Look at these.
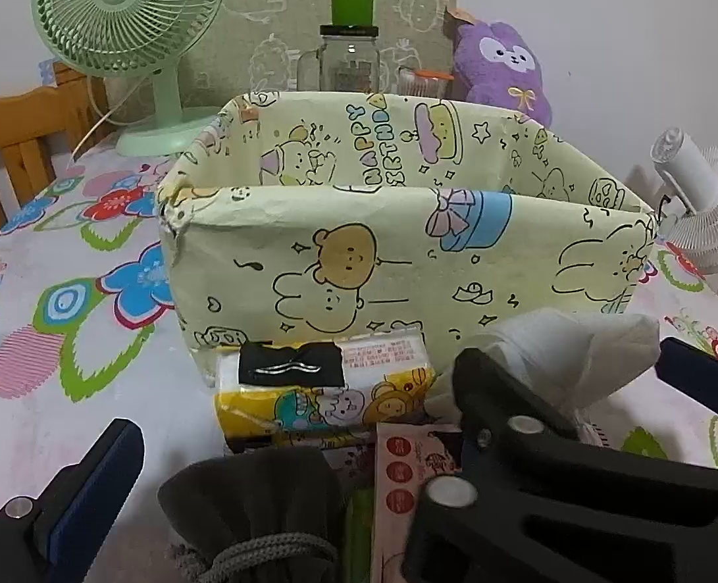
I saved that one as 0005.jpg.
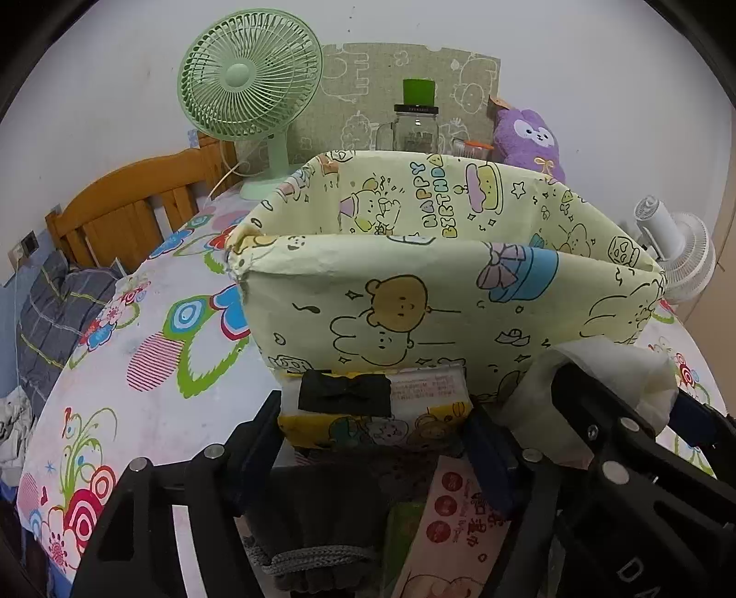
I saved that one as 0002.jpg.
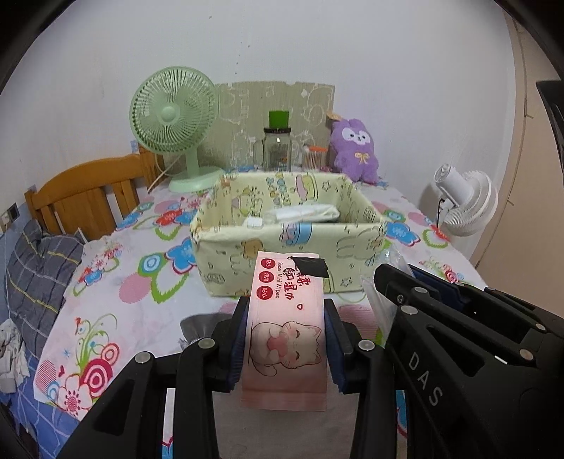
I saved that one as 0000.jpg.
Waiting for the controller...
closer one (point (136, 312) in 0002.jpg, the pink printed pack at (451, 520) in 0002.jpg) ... The pink printed pack at (451, 520) in 0002.jpg.
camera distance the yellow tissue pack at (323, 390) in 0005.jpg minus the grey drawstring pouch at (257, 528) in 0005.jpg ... 27 millimeters.
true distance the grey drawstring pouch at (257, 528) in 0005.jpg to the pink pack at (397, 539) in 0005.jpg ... 40 millimeters.
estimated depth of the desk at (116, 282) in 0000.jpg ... 254 millimeters.
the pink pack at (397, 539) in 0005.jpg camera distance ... 101 millimeters.
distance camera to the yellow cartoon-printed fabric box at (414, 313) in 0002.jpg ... 93 millimeters.
